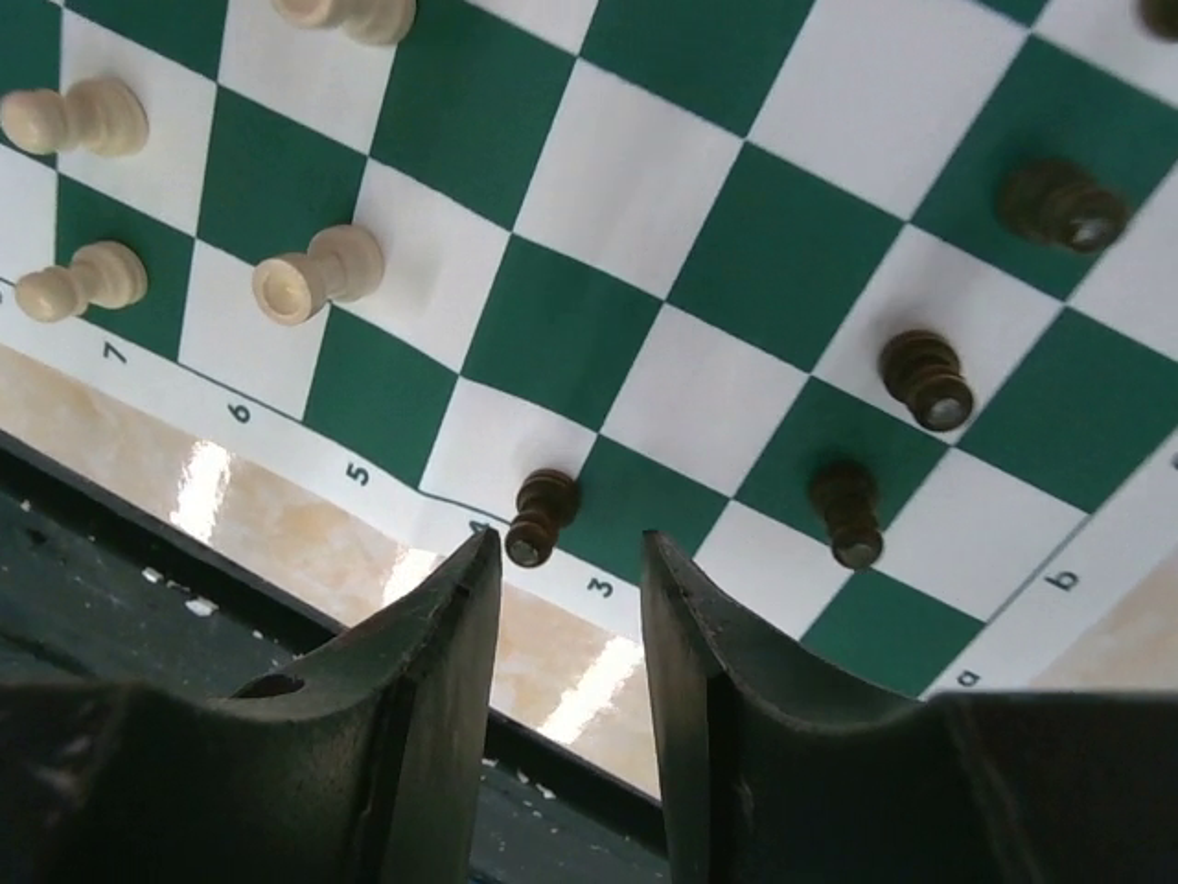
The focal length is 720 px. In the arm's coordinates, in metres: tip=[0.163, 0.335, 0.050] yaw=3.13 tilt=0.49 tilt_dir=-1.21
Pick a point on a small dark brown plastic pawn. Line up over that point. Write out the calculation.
Small dark brown plastic pawn: at (545, 501)
Spot straight below the gripper: (601, 467)
Offset right in the picture ≈ -0.012 m
Offset up in the picture ≈ -0.005 m
Picture right, in the arm's axes = (cos(yaw), sin(yaw)) = (cos(3.13), sin(3.13)) = (-1.000, 0.012)
Picture up, in the arm's axes = (-sin(yaw), cos(yaw)) = (-0.012, -1.000)
Move = offset right × picture right + offset up × picture up = -0.012 × (-1.000, 0.012) + (-0.005) × (-0.012, -1.000) = (0.012, 0.005) m
New position = tip + move = (0.163, 0.335) + (0.012, 0.005) = (0.175, 0.340) m
Length of the move = √(0.012² + 0.005²) = 0.013 m
Lined up already (within 0.02 m)? 0.013 < 0.02, so yes
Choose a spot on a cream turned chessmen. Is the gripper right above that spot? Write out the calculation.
Cream turned chessmen: at (100, 118)
Spot straight below the gripper: (601, 467)
Offset right in the picture ≈ -0.111 m
Offset up in the picture ≈ 0.081 m
Picture right, in the arm's axes = (cos(yaw), sin(yaw)) = (cos(3.13), sin(3.13)) = (-1.000, 0.012)
Picture up, in the arm's axes = (-sin(yaw), cos(yaw)) = (-0.012, -1.000)
Move = offset right × picture right + offset up × picture up = -0.111 × (-1.000, 0.012) + 0.081 × (-0.012, -1.000) = (0.110, -0.082) m
New position = tip + move = (0.163, 0.335) + (0.110, -0.082) = (0.273, 0.253) m
Length of the move = √(0.110² + (-0.082)²) = 0.137 m
Lined up (within 0.02 m)? 0.137 ≥ 0.02, so no
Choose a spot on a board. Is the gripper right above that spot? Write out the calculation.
Board: at (659, 220)
Spot straight below the gripper: (601, 467)
Offset right in the picture ≈ 0.011 m
Offset up in the picture ≈ 0.061 m
Picture right, in the arm's axes = (cos(yaw), sin(yaw)) = (cos(3.13), sin(3.13)) = (-1.000, 0.012)
Picture up, in the arm's axes = (-sin(yaw), cos(yaw)) = (-0.012, -1.000)
Move = offset right × picture right + offset up × picture up = 0.011 × (-1.000, 0.012) + 0.061 × (-0.012, -1.000) = (-0.012, -0.061) m
New position = tip + move = (0.163, 0.335) + (-0.012, -0.061) = (0.151, 0.274) m
Length of the move = √((-0.012)² + (-0.061)²) = 0.062 m
Lined up (within 0.02 m)? 0.062 ≥ 0.02, so no
